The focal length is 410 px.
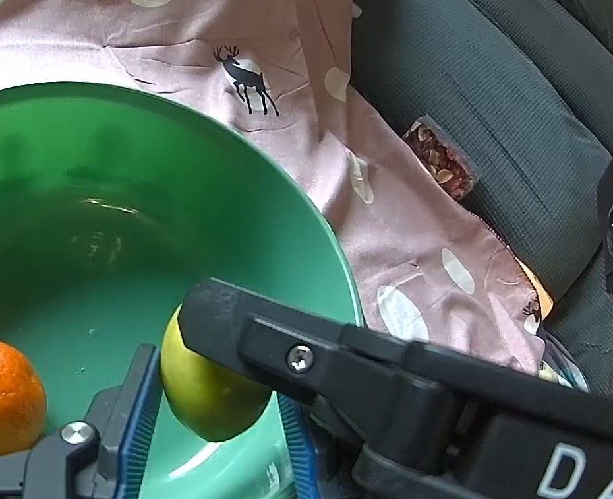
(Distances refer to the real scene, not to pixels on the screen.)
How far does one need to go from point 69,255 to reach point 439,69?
599 millimetres

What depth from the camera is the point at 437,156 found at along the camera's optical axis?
534 millimetres

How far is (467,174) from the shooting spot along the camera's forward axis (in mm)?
524

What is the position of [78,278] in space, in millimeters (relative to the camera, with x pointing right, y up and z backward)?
(-116, -15, -183)

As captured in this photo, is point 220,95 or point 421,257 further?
point 421,257

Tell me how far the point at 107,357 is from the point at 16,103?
0.425ft

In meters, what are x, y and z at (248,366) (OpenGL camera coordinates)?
(-0.012, -0.025, -0.083)

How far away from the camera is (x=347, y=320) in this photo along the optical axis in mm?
170

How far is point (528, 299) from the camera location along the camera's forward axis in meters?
0.519

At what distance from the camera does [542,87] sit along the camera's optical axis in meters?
0.596

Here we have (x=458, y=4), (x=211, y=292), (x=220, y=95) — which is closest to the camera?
(x=211, y=292)

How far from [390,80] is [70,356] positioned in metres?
0.574

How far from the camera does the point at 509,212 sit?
55.9 centimetres

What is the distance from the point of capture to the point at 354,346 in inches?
2.76

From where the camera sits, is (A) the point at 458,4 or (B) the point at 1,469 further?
(A) the point at 458,4

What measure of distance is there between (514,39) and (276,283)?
0.733 metres

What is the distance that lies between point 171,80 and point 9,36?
0.556 feet

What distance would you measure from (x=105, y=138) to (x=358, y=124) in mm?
421

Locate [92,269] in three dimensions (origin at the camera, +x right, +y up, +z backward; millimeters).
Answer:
(-111, -10, -191)

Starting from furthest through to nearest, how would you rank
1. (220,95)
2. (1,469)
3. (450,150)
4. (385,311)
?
(450,150)
(220,95)
(385,311)
(1,469)

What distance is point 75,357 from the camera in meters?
0.160

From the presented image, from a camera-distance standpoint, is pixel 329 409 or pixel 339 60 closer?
pixel 329 409

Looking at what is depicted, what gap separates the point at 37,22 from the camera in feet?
0.928
